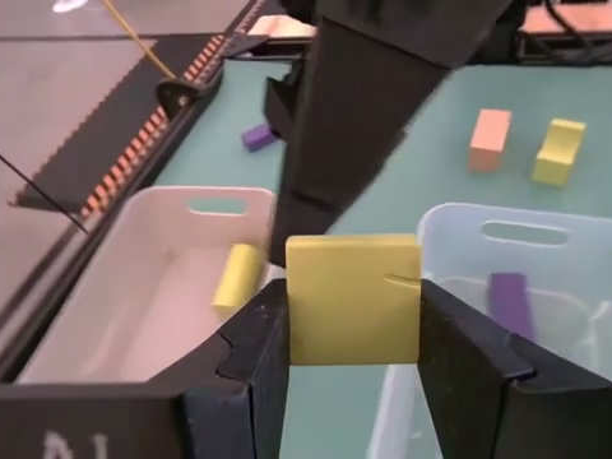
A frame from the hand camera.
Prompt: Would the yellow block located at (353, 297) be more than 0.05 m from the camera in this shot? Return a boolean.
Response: True

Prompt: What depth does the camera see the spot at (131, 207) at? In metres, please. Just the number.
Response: 0.355

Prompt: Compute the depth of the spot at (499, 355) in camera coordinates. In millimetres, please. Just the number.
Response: 66

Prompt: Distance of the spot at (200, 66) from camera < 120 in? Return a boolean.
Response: True

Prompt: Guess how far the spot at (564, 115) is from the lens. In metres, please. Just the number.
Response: 0.425

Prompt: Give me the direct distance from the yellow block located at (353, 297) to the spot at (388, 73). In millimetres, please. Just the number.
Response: 48

